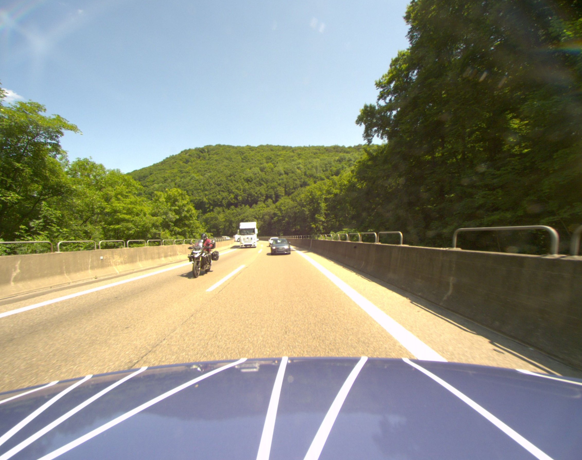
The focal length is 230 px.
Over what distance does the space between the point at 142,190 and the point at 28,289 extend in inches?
798

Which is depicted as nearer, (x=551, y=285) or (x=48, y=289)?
(x=551, y=285)

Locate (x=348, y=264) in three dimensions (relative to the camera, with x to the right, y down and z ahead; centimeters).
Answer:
(273, 164, 1115)

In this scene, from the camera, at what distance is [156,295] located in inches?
274

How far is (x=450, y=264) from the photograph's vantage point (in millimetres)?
4683

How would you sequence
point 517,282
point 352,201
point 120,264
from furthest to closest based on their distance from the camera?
point 352,201 > point 120,264 > point 517,282

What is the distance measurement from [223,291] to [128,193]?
24714 mm

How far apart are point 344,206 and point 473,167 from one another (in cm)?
5456

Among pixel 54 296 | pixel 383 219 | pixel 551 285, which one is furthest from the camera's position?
pixel 383 219

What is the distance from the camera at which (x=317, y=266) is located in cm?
1201

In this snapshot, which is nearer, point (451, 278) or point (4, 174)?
point (451, 278)

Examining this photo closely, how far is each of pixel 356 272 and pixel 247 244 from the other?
27.1 meters

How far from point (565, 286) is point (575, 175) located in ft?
43.1

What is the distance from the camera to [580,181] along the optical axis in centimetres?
1242

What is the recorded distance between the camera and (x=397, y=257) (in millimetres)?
6722

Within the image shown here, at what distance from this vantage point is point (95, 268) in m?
9.63

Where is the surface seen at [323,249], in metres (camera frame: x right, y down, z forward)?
(2.50, 1.58, 18.41)

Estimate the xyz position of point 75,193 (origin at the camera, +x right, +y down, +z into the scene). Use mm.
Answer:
(-12753, -2163, 13656)

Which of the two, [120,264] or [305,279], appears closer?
[305,279]

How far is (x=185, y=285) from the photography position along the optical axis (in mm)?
8301

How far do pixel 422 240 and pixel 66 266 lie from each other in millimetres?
29632

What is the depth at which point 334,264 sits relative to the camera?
12.5 m

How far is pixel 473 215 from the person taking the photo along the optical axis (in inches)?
808
